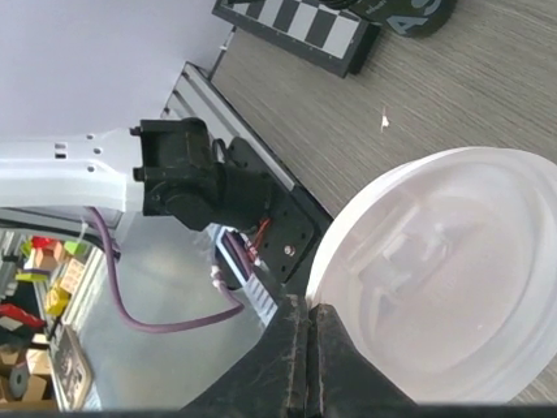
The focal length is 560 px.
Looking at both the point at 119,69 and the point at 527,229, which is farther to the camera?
the point at 119,69

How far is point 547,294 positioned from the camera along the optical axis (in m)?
0.161

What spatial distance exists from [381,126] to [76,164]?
26.3 cm

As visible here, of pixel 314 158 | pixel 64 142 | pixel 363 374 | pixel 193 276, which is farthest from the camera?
pixel 193 276

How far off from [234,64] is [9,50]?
10.79 inches

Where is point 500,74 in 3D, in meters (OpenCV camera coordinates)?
(0.167, -0.101, 0.416)

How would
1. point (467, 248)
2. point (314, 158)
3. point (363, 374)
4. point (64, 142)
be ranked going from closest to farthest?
point (363, 374) < point (467, 248) < point (64, 142) < point (314, 158)

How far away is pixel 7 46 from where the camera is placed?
2.362 ft

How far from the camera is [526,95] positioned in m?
0.395

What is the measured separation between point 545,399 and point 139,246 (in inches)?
24.72

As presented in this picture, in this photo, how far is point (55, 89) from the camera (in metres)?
0.773

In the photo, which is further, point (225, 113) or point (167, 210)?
point (225, 113)

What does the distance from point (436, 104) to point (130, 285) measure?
0.548 meters

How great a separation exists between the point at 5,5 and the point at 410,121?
511mm

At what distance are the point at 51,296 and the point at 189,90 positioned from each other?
1.620 feet

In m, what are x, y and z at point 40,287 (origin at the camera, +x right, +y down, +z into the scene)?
(-0.475, 0.159, 1.161)

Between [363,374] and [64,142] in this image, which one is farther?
[64,142]

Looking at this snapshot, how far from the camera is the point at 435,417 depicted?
0.107 ft

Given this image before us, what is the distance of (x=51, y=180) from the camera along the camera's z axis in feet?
1.572

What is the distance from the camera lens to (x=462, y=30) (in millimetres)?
453

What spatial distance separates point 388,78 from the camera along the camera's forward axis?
508 millimetres

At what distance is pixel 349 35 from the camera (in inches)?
20.83

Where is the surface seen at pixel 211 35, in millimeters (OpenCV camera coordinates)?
(-92, -243, 815)
